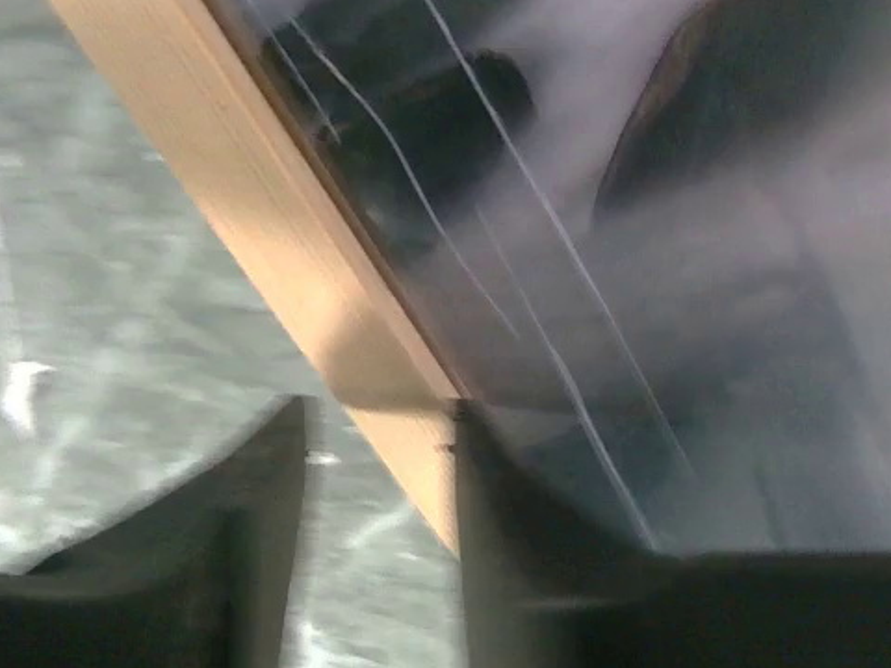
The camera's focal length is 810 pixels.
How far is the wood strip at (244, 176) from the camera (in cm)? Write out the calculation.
Physical size ≈ 1.9 cm
Edge pixels: (201, 208), (296, 139)
Size in the image = sqrt((296 - 201)^2 + (208 - 139)^2) = 117 px
Distance from the camera = focal length * physical size / size in the image = 810 * 1.9 / 117 = 13.2 cm
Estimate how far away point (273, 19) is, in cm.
12.7
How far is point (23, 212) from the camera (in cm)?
17.8
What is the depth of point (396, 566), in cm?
21.6
